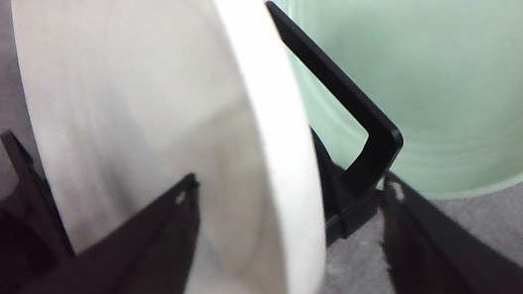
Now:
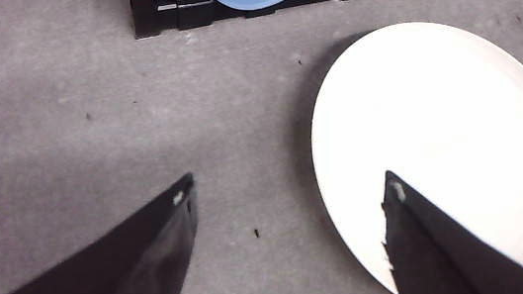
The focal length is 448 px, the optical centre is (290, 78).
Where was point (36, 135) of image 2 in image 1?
out of view
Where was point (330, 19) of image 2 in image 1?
out of view
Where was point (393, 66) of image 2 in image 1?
out of view
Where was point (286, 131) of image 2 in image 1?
out of view
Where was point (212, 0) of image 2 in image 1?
out of view
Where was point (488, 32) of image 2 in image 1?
out of view
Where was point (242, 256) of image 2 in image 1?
out of view
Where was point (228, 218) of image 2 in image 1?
out of view
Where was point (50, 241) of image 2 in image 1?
out of view
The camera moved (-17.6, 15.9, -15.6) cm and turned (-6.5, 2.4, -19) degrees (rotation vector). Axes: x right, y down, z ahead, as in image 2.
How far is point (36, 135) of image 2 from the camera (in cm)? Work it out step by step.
Same point in image 1: out of view, so can't triangulate
Depth by eye ≈ 26.8 cm
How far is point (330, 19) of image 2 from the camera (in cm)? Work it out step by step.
Same point in image 1: out of view, so can't triangulate
Depth by eye ≈ 36.1 cm
